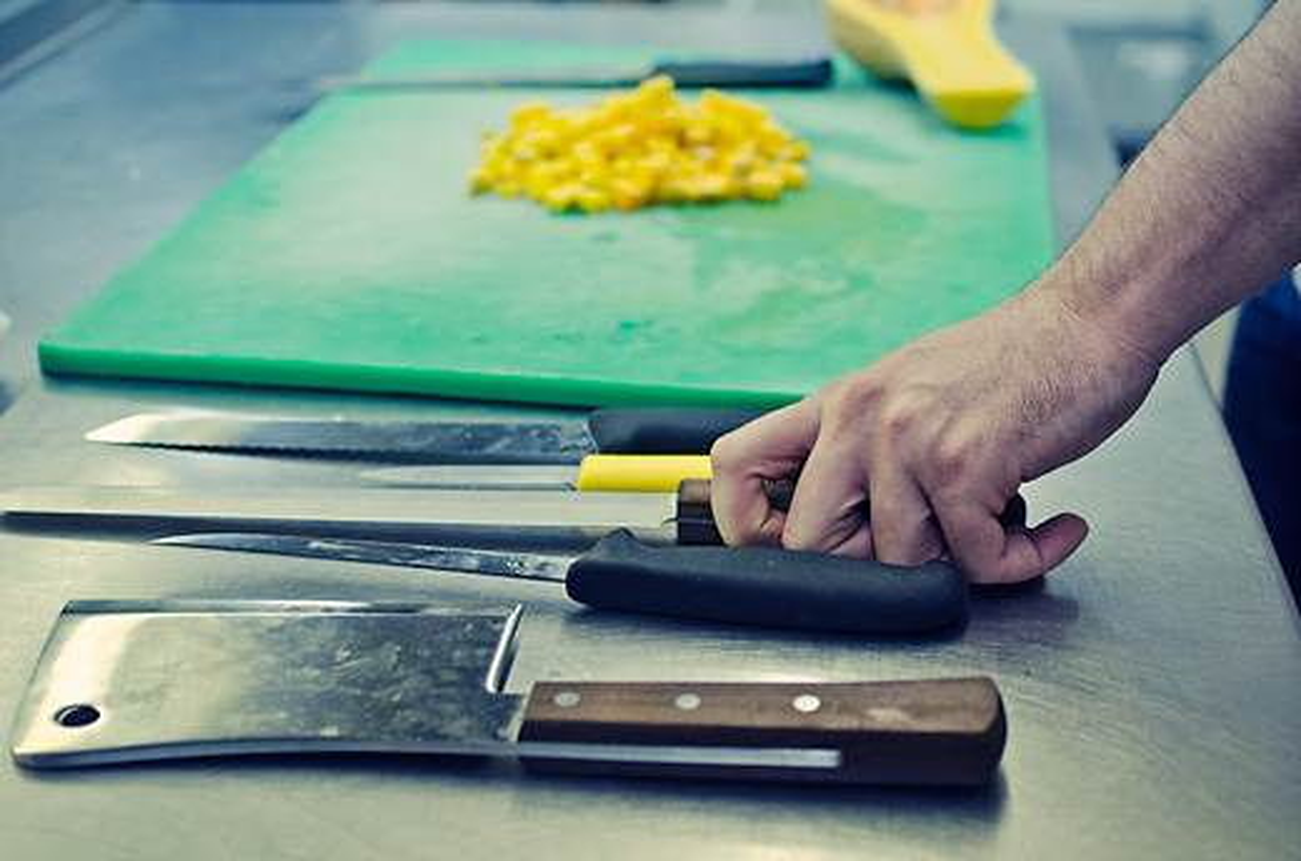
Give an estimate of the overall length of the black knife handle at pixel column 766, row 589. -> Around 12.7 centimeters, longest side.
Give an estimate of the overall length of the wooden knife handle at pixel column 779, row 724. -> Around 14.1 centimeters, longest side.
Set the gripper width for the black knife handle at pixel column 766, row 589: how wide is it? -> I'd put it at 2.5 centimeters.
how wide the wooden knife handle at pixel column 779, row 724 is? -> roughly 2.8 centimeters
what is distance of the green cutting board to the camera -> I'd say 89.4 centimeters.
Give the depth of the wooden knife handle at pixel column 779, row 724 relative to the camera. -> The camera is 55.5 centimeters from the wooden knife handle at pixel column 779, row 724.
